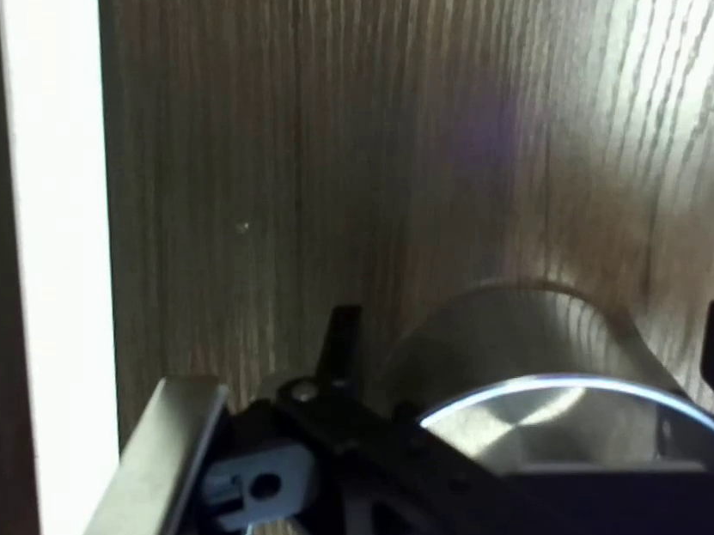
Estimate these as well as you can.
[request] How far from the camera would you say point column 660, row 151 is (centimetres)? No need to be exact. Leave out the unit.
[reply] 16
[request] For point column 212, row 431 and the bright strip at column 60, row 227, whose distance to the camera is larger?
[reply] bright strip at column 60, row 227
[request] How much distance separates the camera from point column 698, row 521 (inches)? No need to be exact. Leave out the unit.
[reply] 3
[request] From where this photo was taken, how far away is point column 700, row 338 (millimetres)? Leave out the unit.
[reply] 175
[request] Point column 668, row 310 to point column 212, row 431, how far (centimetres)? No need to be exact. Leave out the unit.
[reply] 13
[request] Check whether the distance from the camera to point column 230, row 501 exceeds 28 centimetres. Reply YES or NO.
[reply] NO.
